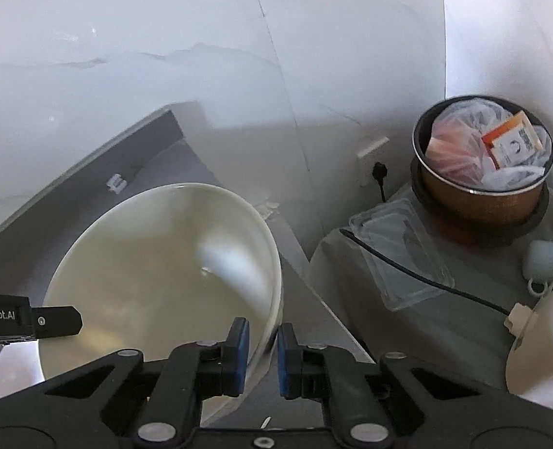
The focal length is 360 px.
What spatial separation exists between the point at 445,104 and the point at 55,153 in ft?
1.94

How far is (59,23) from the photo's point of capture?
0.29 meters

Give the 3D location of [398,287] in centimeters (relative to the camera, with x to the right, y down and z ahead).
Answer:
(18.1, 9.3, 50.8)

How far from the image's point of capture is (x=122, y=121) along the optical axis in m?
0.40

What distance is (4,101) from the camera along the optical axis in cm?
30.1

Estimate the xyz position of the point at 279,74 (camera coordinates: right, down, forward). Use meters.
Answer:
(0.006, -0.216, 0.487)

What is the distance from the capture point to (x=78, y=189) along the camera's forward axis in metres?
0.40

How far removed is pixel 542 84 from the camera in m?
0.47

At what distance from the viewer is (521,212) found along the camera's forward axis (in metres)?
0.44

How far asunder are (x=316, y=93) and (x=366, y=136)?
169 mm

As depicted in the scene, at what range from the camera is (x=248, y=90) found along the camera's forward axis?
476 mm

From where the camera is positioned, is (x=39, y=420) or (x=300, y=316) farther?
(x=300, y=316)

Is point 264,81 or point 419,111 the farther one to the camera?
point 419,111

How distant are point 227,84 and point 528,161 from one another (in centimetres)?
43.9

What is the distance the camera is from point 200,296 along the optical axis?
0.679 ft

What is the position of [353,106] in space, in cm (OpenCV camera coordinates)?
(13.5, -20.7, 59.7)

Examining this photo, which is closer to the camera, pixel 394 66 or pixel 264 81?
pixel 264 81

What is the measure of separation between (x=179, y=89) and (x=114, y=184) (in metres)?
0.15

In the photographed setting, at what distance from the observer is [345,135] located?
0.63m

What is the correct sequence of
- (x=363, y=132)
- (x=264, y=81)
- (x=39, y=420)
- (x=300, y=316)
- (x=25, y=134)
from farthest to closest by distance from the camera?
1. (x=363, y=132)
2. (x=264, y=81)
3. (x=25, y=134)
4. (x=300, y=316)
5. (x=39, y=420)

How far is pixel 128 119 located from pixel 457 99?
0.51 metres

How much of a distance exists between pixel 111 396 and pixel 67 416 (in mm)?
11

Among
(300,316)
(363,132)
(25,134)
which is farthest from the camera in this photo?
(363,132)
